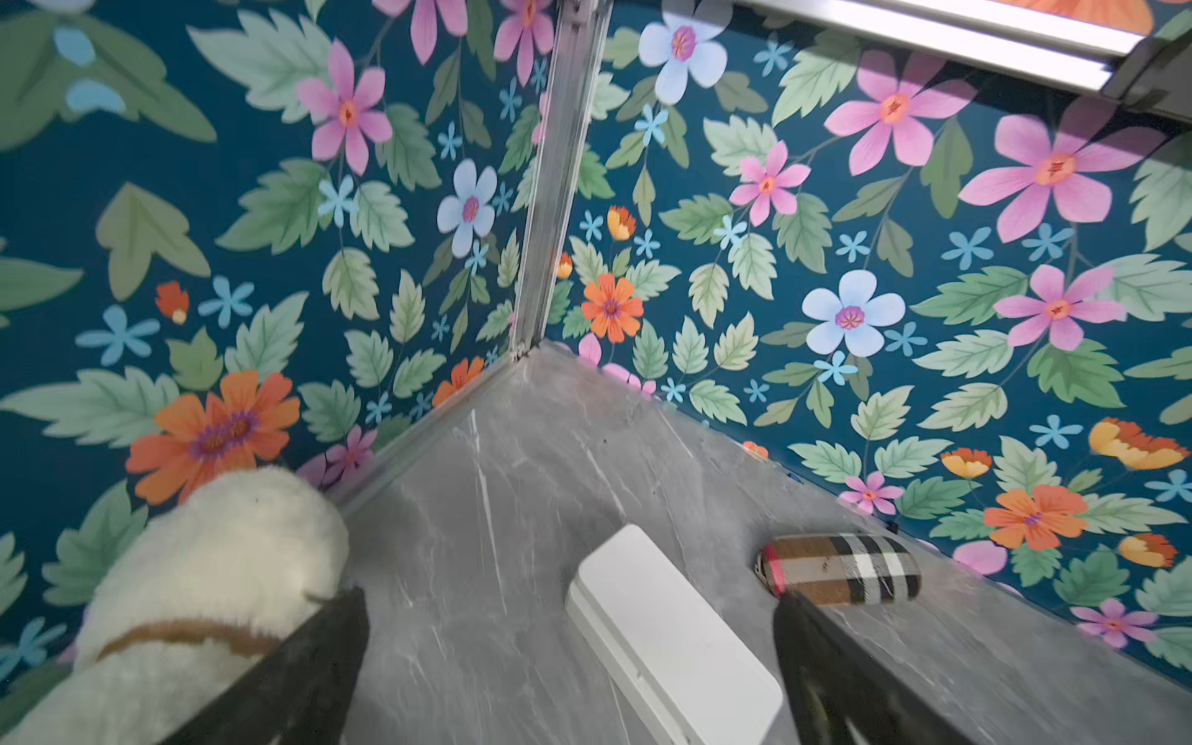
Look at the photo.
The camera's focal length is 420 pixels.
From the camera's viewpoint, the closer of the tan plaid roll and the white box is the white box.
